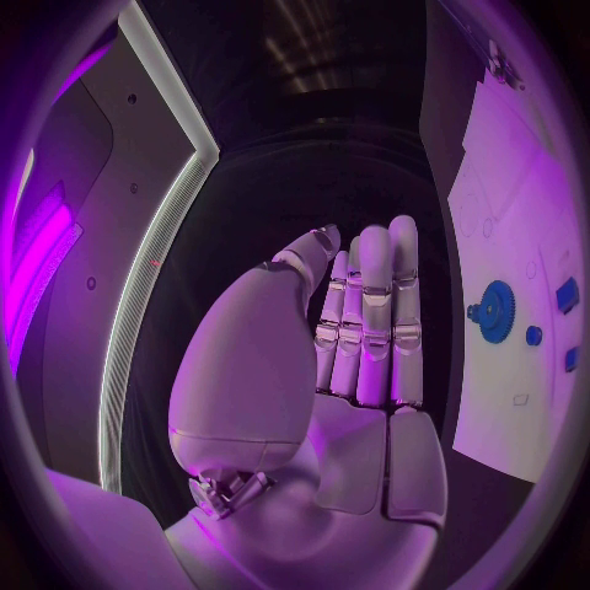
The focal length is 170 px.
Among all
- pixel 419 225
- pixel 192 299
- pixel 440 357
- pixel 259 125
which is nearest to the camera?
pixel 440 357

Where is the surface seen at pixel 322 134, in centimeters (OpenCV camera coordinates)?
(15.9, -81.5, 85.6)

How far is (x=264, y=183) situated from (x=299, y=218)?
1.217ft

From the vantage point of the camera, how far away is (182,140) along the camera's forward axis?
1172 millimetres

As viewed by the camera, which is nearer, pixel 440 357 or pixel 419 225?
pixel 440 357

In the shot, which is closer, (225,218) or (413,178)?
(413,178)

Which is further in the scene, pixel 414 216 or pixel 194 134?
pixel 194 134

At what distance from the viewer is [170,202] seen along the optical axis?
1.150m

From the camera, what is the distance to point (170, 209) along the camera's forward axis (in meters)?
1.156

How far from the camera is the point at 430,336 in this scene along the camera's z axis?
1.327 ft

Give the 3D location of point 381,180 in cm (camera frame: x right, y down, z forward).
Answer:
(37.6, -41.4, 61.9)

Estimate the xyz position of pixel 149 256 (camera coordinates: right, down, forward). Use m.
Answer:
(-1.223, -0.261, 1.036)

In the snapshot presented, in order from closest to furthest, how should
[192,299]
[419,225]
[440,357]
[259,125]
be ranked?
[440,357] < [419,225] < [192,299] < [259,125]

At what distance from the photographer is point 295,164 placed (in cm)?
84.5

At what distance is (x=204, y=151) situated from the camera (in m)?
1.339

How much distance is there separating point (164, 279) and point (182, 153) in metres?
1.067

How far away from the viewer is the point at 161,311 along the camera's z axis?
95.8 centimetres

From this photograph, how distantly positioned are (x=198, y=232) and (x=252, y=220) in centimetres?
51.4

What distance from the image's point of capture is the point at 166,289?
3.291ft

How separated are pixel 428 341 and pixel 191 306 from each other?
109.8cm

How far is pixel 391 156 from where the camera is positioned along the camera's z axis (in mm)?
638

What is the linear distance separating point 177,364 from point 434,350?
45.99 inches

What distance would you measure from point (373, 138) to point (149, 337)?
5.997 feet
